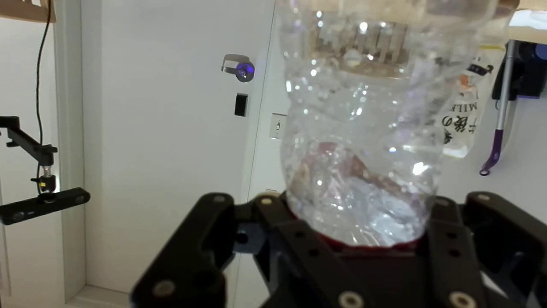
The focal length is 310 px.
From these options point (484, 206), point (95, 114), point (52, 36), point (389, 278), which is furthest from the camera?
point (95, 114)

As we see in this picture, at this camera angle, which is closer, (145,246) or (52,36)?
(52,36)

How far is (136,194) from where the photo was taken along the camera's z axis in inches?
68.55

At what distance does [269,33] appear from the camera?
56.46 inches

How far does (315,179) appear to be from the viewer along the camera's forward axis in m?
0.130

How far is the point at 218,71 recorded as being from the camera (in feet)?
4.965

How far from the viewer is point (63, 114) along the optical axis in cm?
155.2

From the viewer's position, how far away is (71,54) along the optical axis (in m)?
1.536

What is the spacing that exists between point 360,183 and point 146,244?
6.301ft

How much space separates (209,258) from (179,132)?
161.0 cm

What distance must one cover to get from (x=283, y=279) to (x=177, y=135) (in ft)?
5.326

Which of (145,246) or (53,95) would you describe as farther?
(145,246)

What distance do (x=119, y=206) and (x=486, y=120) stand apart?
73.84 inches

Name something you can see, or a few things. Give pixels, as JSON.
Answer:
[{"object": "ridged clear bottle", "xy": [363, 128]}]

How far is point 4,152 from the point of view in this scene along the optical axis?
1564 millimetres

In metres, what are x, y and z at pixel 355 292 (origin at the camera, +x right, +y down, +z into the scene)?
(0.018, 0.031, 0.071)

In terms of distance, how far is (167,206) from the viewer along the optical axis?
173.4 cm

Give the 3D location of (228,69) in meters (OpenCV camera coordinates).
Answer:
(-0.221, -0.400, 1.481)
